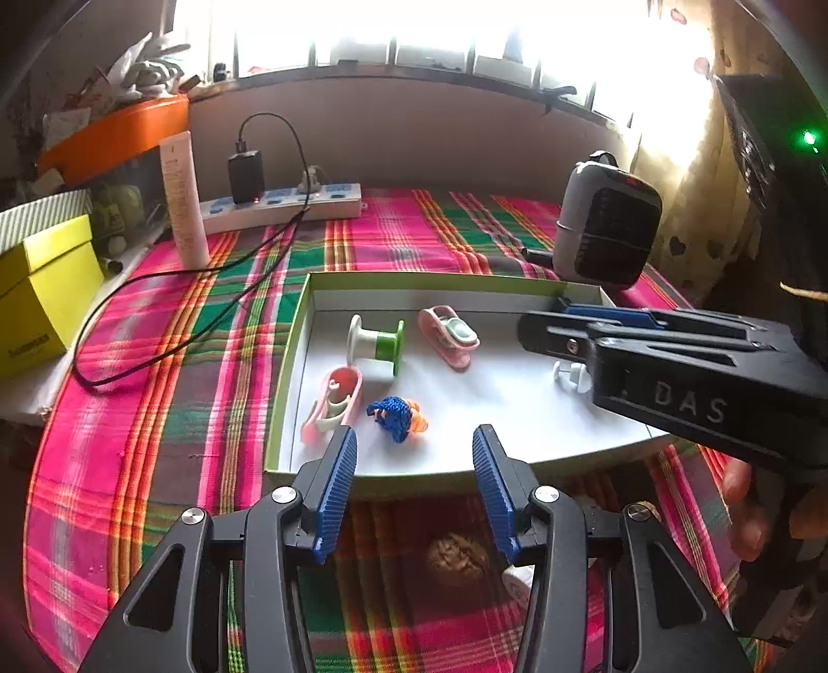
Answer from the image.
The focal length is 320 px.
**Question:** 2 inches wide hole, the blue knitted toy at [398, 417] pass or not
Answer yes or no.
**Answer:** yes

**Question:** Which is the far one, the blue knitted toy at [398, 417] or the power strip at [335, 202]?
**Answer:** power strip

